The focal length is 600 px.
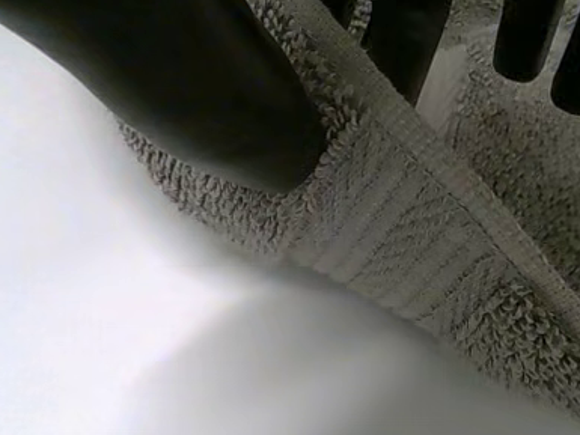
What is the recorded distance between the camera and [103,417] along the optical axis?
0.568 ft

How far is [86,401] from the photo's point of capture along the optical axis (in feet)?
0.58

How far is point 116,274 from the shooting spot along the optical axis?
19.4 centimetres

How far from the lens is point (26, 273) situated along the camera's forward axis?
19.5 centimetres

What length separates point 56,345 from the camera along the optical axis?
18.4cm

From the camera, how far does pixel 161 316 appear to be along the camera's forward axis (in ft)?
0.61
